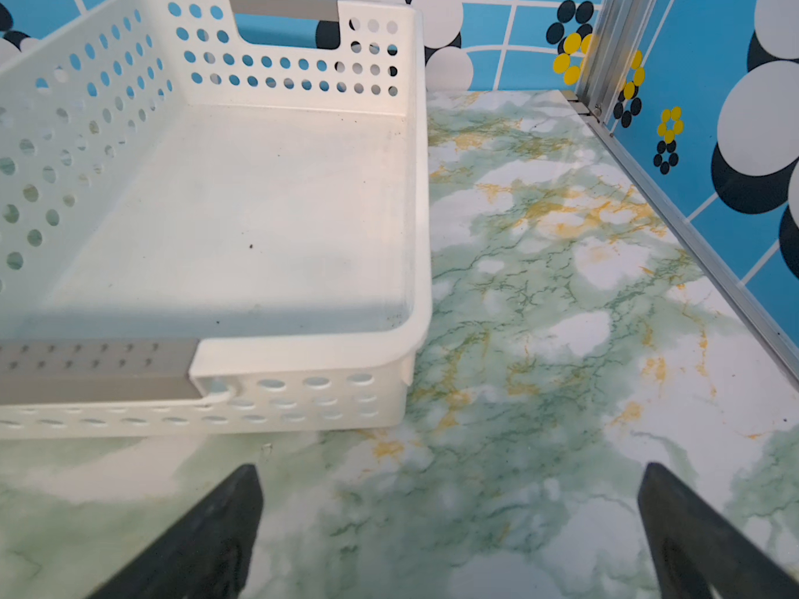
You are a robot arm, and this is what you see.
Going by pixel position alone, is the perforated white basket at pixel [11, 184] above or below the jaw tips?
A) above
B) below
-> A) above
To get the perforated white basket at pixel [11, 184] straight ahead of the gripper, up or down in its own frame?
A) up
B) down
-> A) up
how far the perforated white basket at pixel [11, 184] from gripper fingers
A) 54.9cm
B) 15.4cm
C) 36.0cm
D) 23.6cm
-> D) 23.6cm
